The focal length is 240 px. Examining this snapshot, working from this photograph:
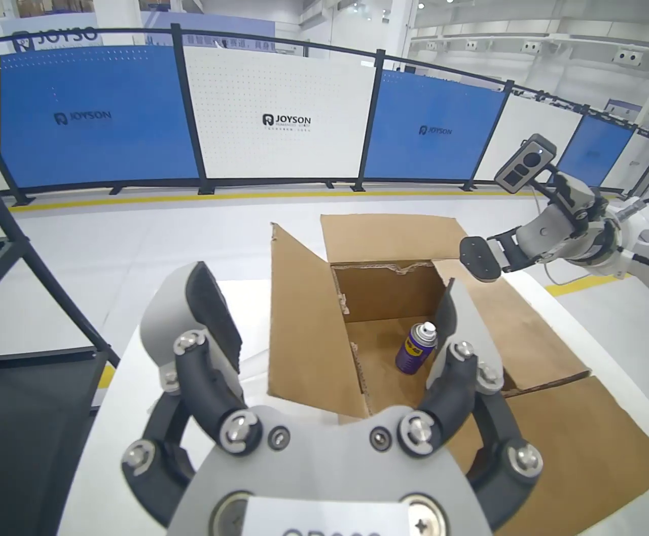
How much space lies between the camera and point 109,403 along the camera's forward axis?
34.1 centimetres

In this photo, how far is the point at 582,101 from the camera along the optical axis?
3.57 m

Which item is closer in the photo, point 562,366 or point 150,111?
point 562,366

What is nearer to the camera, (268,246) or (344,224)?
(344,224)

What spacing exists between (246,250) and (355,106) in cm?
158.8

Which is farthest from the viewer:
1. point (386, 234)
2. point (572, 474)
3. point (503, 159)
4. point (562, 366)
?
point (503, 159)

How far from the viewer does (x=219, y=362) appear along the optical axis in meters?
0.08

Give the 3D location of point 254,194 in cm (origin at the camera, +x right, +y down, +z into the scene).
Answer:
(-71.2, -70.2, 227.9)

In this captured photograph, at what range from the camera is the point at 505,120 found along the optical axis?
2422mm

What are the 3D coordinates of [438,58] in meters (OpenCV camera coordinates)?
(2.230, -4.318, 4.729)

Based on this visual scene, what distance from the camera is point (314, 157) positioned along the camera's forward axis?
7.493 ft

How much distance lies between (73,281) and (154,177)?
1178 millimetres

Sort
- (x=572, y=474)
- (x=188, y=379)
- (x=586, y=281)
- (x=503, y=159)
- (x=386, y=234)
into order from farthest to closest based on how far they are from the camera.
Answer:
(x=503, y=159)
(x=586, y=281)
(x=386, y=234)
(x=572, y=474)
(x=188, y=379)

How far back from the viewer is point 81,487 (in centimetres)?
26.2

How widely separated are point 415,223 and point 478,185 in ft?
10.36

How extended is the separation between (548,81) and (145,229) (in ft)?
21.21

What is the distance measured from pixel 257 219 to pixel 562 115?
351.2 centimetres

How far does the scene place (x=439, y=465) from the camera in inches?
2.14

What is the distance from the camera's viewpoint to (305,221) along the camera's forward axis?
2013mm

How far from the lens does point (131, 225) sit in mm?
1698

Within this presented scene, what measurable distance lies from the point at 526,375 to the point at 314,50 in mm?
2360

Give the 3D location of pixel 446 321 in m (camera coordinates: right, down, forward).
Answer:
(0.050, 0.023, 0.103)

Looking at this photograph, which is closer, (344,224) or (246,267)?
(344,224)
